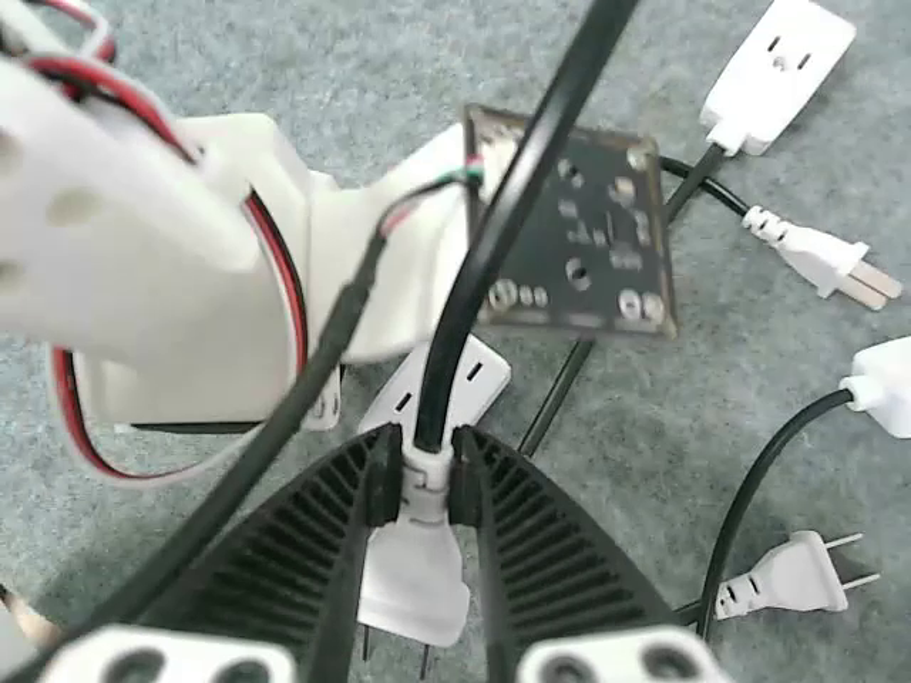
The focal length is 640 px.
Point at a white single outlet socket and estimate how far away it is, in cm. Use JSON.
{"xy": [775, 56], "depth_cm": 22.1}
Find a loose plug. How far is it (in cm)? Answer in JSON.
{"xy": [814, 261], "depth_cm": 21.3}
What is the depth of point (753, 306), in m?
0.227
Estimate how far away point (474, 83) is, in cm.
25.1
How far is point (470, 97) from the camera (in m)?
0.249
